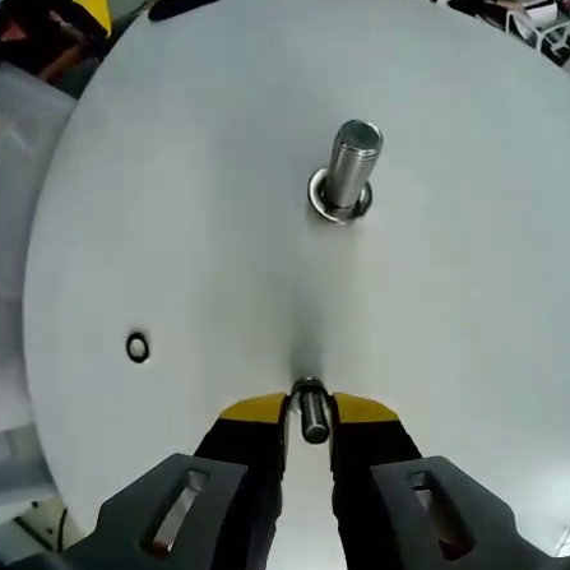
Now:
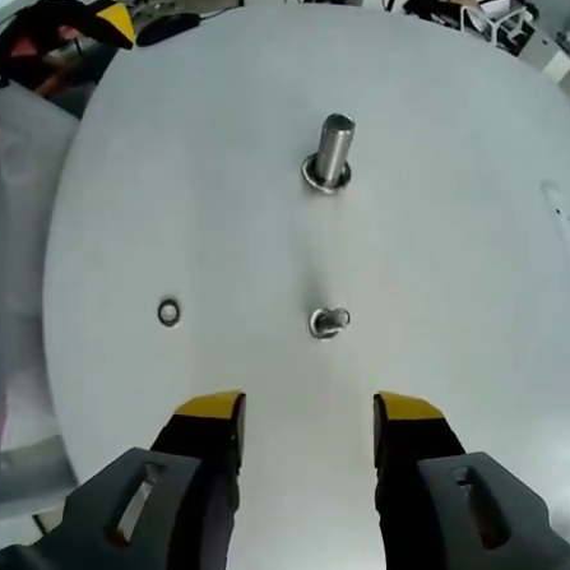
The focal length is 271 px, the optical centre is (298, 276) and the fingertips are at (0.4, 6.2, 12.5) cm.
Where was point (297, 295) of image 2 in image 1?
[290, 338]
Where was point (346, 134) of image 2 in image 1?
[368, 154]
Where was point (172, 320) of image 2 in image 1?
[141, 356]
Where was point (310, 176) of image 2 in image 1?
[318, 200]
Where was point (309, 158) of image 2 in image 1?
[318, 174]
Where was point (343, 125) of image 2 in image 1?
[366, 142]
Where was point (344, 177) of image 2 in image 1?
[362, 205]
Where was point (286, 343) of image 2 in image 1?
[271, 381]
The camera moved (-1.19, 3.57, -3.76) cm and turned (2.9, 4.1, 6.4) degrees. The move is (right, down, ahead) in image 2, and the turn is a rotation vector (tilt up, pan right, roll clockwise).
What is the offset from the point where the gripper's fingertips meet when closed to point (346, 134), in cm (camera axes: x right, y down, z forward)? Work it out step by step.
Same point in image 1: (368, 154)
Lens distortion: too large to triangulate
Depth by eye ≈ 13.7 cm
Right of the camera ≈ 2.7 cm
Down from the camera ≈ -8.1 cm
Offset = (right, down, depth) - fingertips = (2.7, -8.1, 13.7) - (0.4, 6.2, 12.5) = (2.3, -14.3, 1.2) cm
If I closed now, would that point be between the fingertips? no
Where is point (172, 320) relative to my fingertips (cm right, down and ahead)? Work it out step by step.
Same point in image 1: (141, 356)
Lens distortion: too large to triangulate
Depth by eye ≈ 16.9 cm
Right of the camera ≈ -8.6 cm
Down from the camera ≈ 3.0 cm
Offset = (right, down, depth) - fingertips = (-8.6, 3.0, 16.9) - (0.4, 6.2, 12.5) = (-9.0, -3.2, 4.4) cm
If I closed now, would that point be between the fingertips? no
